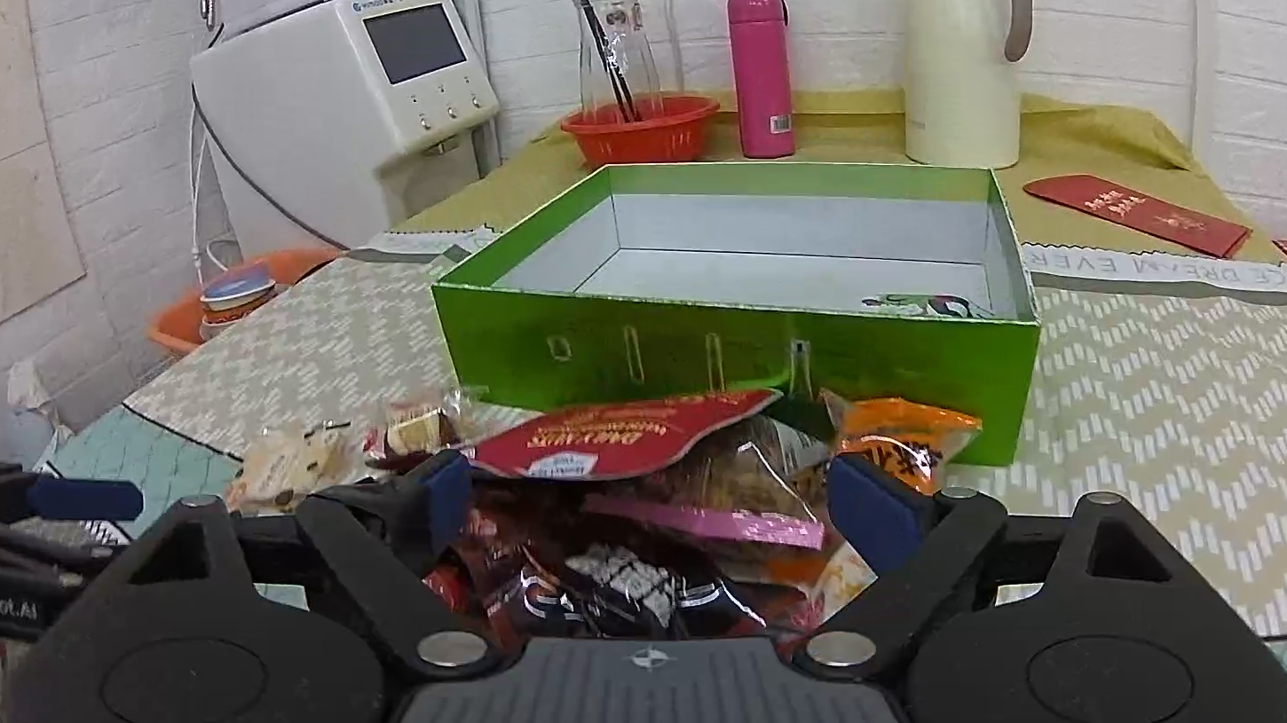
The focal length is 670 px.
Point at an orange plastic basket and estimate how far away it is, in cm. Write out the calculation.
Position in the image: (675, 136)
Opposite edges: (572, 135), (707, 126)
Apparent size = sqrt((707 - 572)^2 + (135 - 126)^2) = 135 px
True size: about 15.1 cm
Distance from the camera = focal length * true size / apparent size = 670 * 15.1 / 135 = 74.9 cm
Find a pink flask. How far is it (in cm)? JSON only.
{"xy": [754, 8], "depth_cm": 67.9}
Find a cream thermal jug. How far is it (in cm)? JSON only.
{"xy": [967, 32], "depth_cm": 57.5}
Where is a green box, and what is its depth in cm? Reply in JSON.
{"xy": [675, 276], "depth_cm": 46.2}
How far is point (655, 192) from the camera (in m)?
0.49
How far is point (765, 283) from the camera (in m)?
0.43
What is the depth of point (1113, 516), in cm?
7.3
